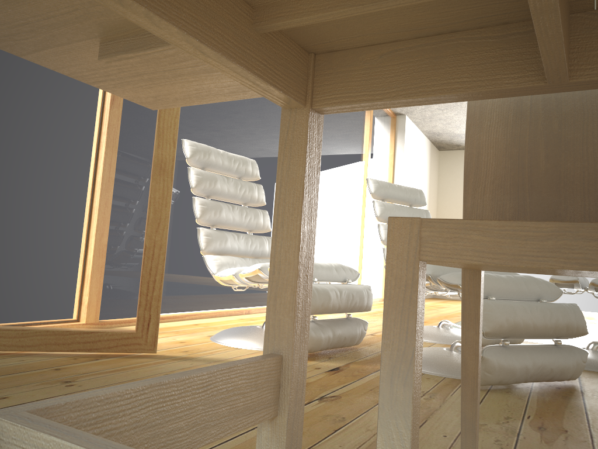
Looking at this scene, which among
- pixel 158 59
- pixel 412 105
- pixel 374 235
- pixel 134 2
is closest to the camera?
pixel 134 2

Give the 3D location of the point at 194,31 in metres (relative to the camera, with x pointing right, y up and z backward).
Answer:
(-0.12, 0.21, -0.61)

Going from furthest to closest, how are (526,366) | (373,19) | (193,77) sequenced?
(526,366) > (193,77) > (373,19)

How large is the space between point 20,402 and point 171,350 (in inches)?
33.4

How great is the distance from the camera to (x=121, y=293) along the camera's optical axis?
6.21 feet

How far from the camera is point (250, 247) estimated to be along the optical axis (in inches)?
105

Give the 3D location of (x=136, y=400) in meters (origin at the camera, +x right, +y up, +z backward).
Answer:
(-0.17, -0.20, -0.55)

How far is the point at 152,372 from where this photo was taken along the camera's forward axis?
1662mm

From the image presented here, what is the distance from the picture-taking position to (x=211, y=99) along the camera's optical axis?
3.73 ft

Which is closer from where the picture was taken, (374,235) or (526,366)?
(526,366)

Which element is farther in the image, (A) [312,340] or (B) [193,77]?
(A) [312,340]

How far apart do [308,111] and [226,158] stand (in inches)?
78.6

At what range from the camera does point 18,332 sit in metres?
1.77

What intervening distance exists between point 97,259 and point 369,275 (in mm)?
4561

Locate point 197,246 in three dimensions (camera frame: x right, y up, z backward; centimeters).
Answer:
(-63, -23, -321)

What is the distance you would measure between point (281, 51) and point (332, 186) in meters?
4.32

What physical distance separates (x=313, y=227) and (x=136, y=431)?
1.36 ft

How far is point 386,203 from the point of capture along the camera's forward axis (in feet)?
10.9

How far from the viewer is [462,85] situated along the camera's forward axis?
73cm

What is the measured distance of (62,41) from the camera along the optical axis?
0.88 metres

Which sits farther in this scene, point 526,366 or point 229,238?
point 229,238

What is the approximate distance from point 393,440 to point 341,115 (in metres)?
4.86

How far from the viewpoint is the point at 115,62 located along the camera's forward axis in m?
0.96
